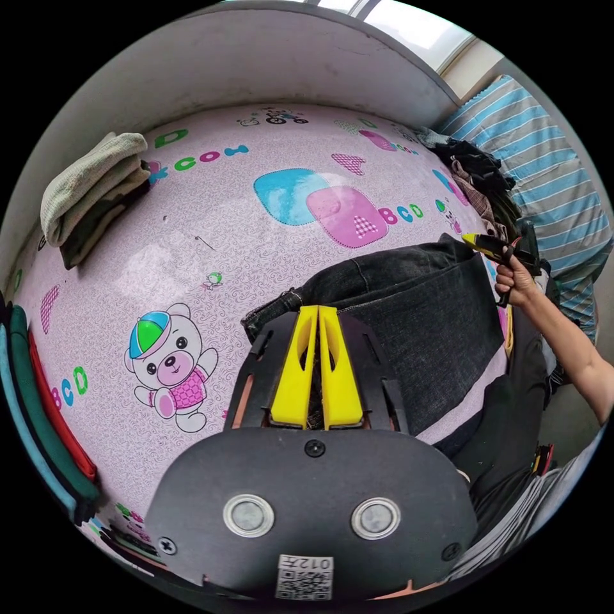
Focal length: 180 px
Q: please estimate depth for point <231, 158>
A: 0.29 metres
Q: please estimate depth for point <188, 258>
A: 0.23 metres
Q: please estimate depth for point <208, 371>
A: 0.20 metres
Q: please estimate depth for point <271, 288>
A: 0.25 metres
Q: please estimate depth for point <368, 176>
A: 0.39 metres
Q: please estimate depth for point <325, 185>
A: 0.33 metres
